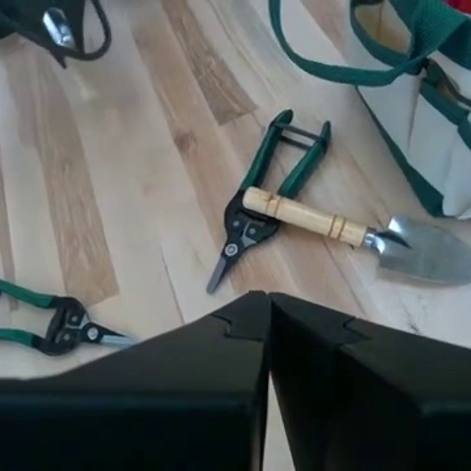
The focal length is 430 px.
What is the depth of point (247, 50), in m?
0.425
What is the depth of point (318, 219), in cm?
30.9
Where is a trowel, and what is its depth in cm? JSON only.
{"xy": [424, 254], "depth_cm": 29.8}
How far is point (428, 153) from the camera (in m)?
0.268
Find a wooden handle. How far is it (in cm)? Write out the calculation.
Position in the image: (327, 224)
Opposite edges: (245, 196), (364, 236)
Apparent size = sqrt((364 - 245)^2 + (236 - 196)^2) = 126 px
Physical size ≈ 9.1 cm
Depth = focal length * physical size / apparent size = 430 * 9.1 / 126 = 31.1 cm
